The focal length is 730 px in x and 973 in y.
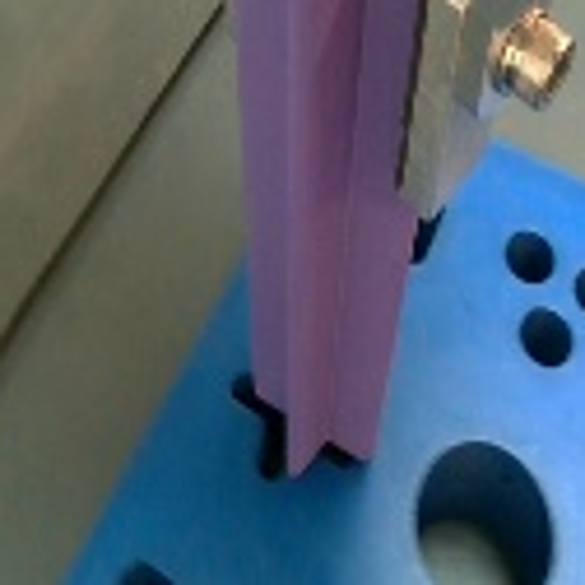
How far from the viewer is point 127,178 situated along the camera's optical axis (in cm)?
36.1

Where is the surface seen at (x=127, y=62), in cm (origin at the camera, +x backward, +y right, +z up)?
(-36.8, -8.4, 8.9)

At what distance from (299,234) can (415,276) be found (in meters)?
0.127

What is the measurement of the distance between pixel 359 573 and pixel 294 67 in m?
0.138

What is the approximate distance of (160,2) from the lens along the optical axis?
1.265ft

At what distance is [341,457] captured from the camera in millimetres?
244

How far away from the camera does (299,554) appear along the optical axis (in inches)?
8.94

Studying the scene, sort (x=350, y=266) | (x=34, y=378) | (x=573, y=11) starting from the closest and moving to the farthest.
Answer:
1. (x=350, y=266)
2. (x=34, y=378)
3. (x=573, y=11)

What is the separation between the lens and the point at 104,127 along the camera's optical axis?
1.168 ft

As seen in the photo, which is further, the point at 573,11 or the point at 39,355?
the point at 573,11

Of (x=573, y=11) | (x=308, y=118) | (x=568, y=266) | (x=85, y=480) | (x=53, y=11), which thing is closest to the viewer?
(x=308, y=118)

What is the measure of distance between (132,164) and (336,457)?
179mm

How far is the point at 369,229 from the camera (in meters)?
0.160

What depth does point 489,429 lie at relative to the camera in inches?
9.52

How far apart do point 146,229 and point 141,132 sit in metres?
0.049

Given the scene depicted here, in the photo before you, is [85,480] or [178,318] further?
[178,318]

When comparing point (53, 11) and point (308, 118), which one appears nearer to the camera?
point (308, 118)

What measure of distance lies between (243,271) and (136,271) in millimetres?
84

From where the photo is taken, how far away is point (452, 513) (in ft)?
0.895

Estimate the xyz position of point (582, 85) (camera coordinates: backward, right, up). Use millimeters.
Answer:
(-378, 154, 82)

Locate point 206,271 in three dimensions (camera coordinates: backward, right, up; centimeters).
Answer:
(-33.6, -3.9, 0.8)

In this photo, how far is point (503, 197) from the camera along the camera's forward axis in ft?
0.928

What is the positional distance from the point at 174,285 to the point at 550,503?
177 millimetres
